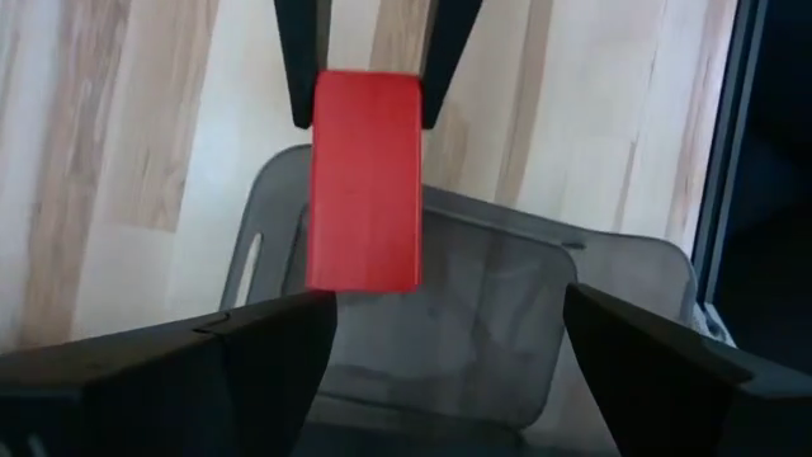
- how far is the block at (366, 178) off the gripper centerline, left or right in centimeters?
- left: 2.2cm
- Tell me how much farther the gripper must advance to line up with the block at (366, 178). [centimeters]
- 1.1cm
